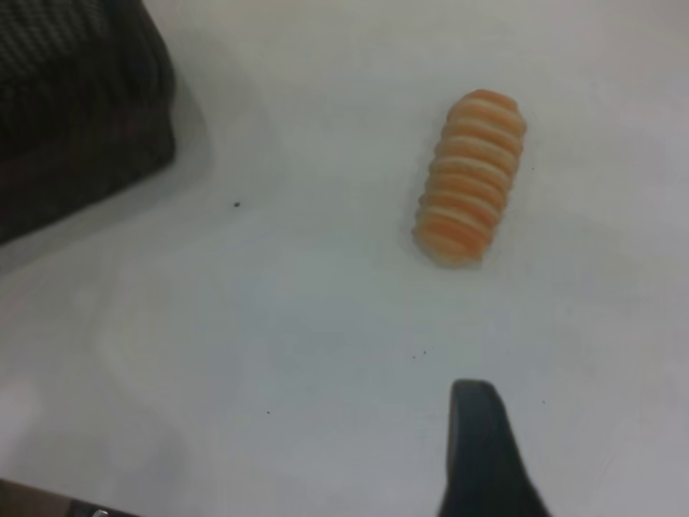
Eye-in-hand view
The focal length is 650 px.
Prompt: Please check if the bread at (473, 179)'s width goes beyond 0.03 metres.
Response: Yes

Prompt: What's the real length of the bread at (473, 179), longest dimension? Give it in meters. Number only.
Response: 0.147

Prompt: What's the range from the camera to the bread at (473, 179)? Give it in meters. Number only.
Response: 0.482

